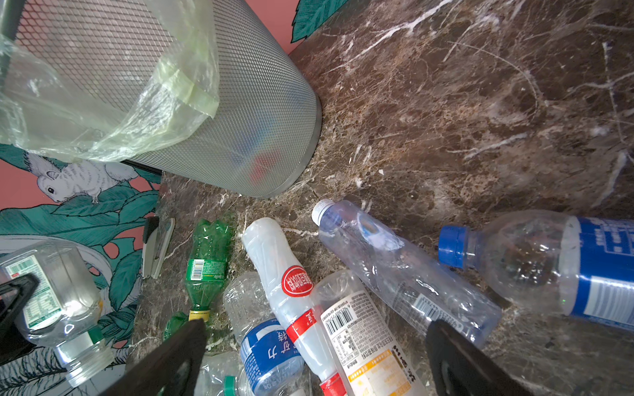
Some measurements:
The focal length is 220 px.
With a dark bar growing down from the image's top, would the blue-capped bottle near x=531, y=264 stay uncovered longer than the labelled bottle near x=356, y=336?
no
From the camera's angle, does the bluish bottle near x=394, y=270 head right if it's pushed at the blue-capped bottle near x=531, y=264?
yes
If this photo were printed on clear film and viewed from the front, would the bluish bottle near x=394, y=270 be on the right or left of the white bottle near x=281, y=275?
right
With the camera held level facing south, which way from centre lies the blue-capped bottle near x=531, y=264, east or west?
west
